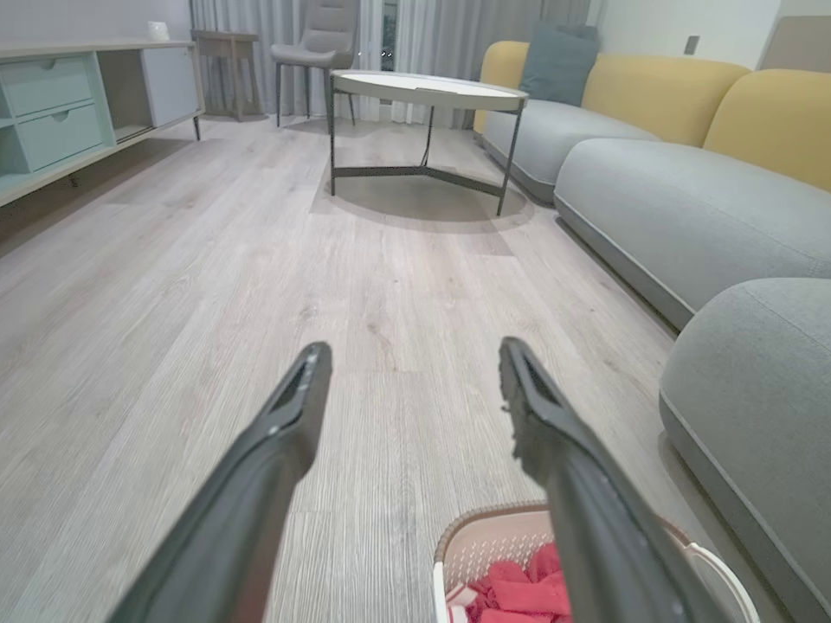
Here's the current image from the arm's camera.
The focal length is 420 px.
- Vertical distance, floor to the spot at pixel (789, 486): 188 mm.
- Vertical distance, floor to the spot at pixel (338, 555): 0 mm.
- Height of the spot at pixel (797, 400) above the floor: 275 mm.
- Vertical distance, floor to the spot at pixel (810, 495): 201 mm.
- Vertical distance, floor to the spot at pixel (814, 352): 326 mm.
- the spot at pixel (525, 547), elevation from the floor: 86 mm.
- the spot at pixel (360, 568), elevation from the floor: 0 mm.
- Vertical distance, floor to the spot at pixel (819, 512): 194 mm.
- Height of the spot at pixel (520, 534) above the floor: 108 mm.
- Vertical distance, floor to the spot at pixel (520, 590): 83 mm.
